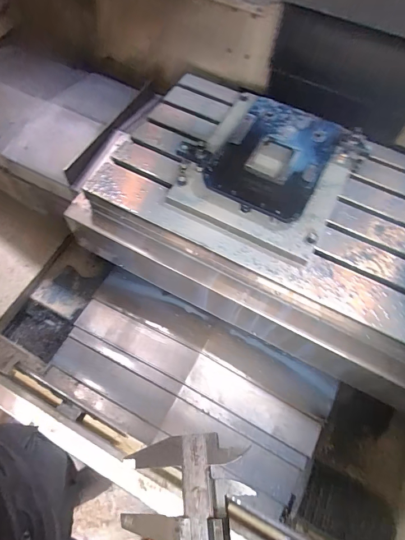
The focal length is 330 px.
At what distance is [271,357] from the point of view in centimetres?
104.0

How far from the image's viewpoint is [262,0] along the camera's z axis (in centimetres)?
126.1

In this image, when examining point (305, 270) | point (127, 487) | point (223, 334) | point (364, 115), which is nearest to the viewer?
point (127, 487)

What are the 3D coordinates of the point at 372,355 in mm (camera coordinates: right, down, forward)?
(409, 208, 808)

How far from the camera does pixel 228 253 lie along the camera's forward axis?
32.78 inches

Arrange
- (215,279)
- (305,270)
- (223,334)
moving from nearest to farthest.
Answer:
(305,270) < (215,279) < (223,334)

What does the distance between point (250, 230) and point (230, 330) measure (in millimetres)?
368

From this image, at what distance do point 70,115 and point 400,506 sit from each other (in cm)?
169.8

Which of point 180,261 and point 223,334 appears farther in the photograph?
point 223,334

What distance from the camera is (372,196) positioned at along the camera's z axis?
3.058 ft

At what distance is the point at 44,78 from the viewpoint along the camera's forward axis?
1.28 metres

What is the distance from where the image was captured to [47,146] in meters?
1.11

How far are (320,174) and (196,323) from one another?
561 mm

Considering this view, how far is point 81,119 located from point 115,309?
673mm

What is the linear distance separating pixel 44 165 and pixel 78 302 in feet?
1.80

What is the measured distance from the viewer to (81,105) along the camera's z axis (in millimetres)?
1205

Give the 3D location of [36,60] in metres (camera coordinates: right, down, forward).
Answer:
(-0.650, -0.813, 1.336)

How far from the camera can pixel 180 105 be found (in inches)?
42.80

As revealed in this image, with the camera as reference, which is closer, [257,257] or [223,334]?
[257,257]

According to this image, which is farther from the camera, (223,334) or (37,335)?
(37,335)

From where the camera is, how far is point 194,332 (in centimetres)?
106.0

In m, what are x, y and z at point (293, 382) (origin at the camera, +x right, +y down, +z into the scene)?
(0.275, 0.346, 1.008)

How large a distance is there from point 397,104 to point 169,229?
3.756ft
